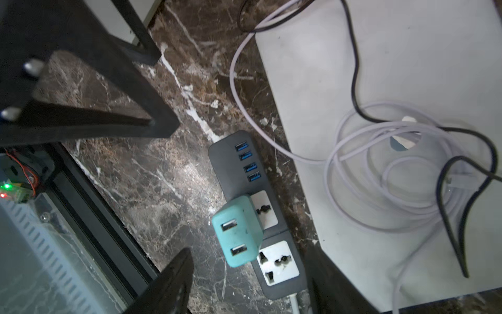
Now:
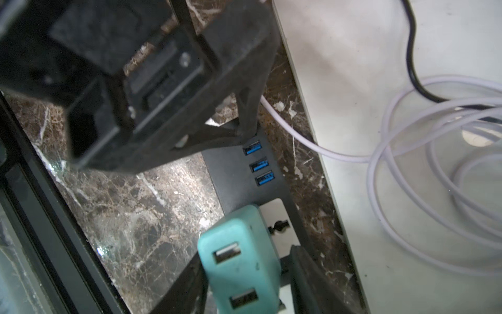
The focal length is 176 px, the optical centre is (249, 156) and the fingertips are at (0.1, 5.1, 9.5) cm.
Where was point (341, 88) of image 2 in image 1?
[307, 109]
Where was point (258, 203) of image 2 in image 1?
[249, 193]
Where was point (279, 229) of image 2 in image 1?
[264, 211]
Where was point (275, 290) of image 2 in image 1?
[257, 244]
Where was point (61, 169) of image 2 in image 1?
[97, 174]
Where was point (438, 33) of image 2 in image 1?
[376, 68]
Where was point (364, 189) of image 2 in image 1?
[322, 183]
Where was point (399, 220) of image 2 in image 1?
[346, 203]
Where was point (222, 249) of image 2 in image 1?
[226, 222]
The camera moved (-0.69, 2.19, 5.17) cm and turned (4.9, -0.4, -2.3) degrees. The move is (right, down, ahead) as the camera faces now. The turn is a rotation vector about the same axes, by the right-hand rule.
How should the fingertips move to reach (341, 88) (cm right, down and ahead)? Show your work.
Same point in image 1: (307, 109)
Lens distortion: small
With the camera's turn undone = (307, 109) rotated by (-4.9, 0.4, 2.3) degrees = (309, 127)
Disparity in y = 127 - 88 = 39 px
Pixels from centre = 127 - 156 = -29 px
Depth = (focal length · move down - pixels from centre · move ahead) / disparity = (176 · 2.19 - (-29) · 5.17) / 39 = (385.44 - (-149.93)) / 39 = 535.37 / 39 = 13.7 cm
Right of the camera ≈ 7.1 cm
Down from the camera ≈ -4.9 cm
Offset = (right, down, depth) - fingertips = (7.1, -4.9, 13.7) - (0.1, 5.1, 9.5) = (7.0, -10.0, 4.2) cm
Would closing now pinch that exact spot? no
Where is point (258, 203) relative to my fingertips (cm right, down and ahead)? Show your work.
Same point in image 1: (249, 193)
Lens distortion: small
With the camera's turn undone = (249, 193) rotated by (-4.9, 0.4, 2.3) degrees = (248, 209)
Disparity in x = 248 - 258 = -10 px
Pixels from centre = 248 - 249 = -1 px
Depth = (focal length · move right - pixels from centre · move ahead) / disparity = (176 · (-0.69) - (-1) · 5.17) / (-10) = (-121.44 - (-5.17)) / (-10) = -116.27 / (-10) = 11.6 cm
Right of the camera ≈ 0.5 cm
Down from the camera ≈ 2.9 cm
Offset = (right, down, depth) - fingertips = (0.5, 2.9, 11.6) - (0.1, 5.1, 9.5) = (0.4, -2.2, 2.1) cm
Would closing now pinch that exact spot? no
